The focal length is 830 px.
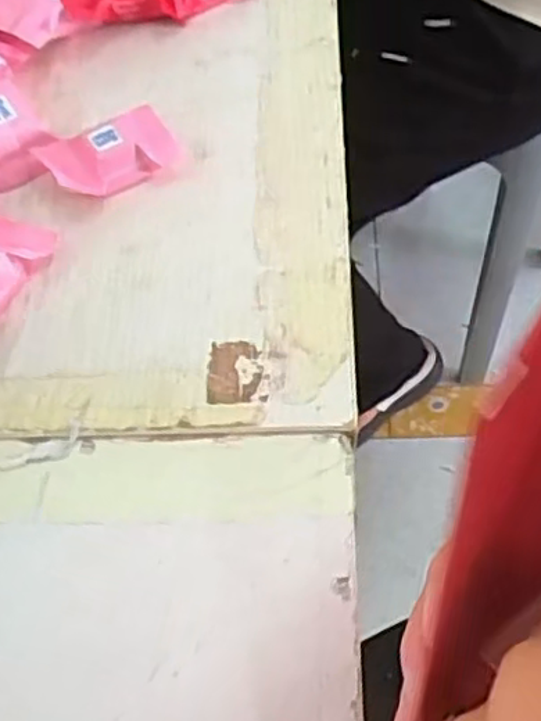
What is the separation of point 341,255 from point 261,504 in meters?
0.11

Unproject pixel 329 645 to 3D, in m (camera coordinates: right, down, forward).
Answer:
(0.019, 0.091, 0.256)

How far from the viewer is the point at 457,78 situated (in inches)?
26.86

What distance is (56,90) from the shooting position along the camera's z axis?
1.251ft

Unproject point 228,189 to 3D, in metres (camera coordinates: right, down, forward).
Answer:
(-0.017, -0.069, 0.349)

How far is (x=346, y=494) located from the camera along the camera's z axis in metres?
0.28

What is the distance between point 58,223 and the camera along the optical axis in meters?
0.34

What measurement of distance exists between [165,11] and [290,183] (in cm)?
10.4

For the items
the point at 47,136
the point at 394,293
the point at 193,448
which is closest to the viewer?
the point at 193,448

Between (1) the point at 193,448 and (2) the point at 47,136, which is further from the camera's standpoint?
(2) the point at 47,136

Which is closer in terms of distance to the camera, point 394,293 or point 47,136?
point 47,136

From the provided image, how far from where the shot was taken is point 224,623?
0.856 feet

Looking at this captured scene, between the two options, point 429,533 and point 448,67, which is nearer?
point 448,67

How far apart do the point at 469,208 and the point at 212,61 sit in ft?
3.10

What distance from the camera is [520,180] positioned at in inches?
49.47

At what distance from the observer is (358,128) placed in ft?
2.30

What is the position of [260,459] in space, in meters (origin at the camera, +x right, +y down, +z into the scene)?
(-0.004, 0.035, 0.289)

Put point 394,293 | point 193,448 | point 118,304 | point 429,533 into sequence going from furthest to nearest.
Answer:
point 394,293
point 429,533
point 118,304
point 193,448

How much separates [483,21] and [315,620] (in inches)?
21.62

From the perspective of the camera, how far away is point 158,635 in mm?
260

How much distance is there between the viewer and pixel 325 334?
0.31 m

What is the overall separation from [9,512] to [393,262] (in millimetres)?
1050

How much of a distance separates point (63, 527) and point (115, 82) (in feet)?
0.68
